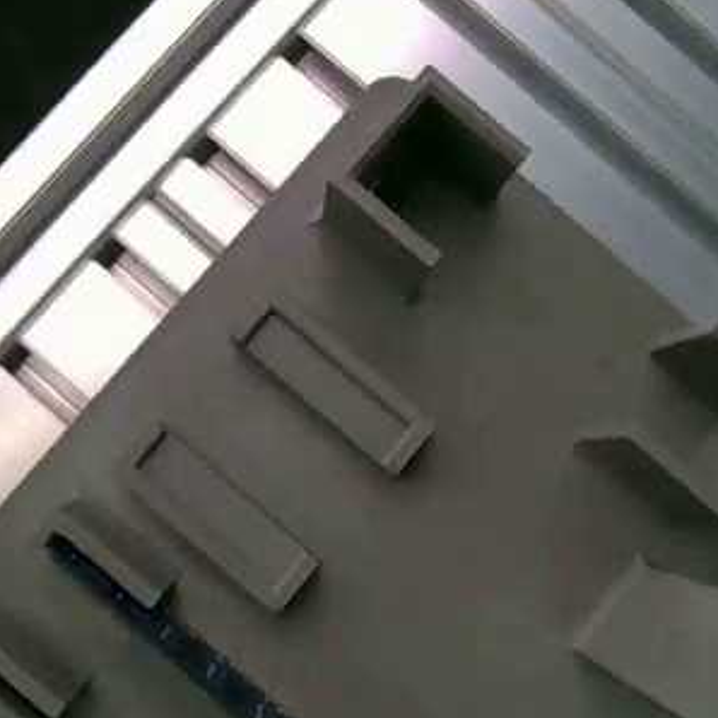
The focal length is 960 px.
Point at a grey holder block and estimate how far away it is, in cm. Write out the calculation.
Location: (307, 357)
Opposite edges: (256, 315), (416, 454)
Span in pixels = sqrt((416 - 256)^2 + (454 - 315)^2) = 212 px
True span: about 5.6 cm
Depth = focal length * true span / span in pixels = 960 * 5.6 / 212 = 25.4 cm
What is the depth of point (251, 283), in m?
0.263
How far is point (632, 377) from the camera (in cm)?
26.2
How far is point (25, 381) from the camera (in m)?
0.271
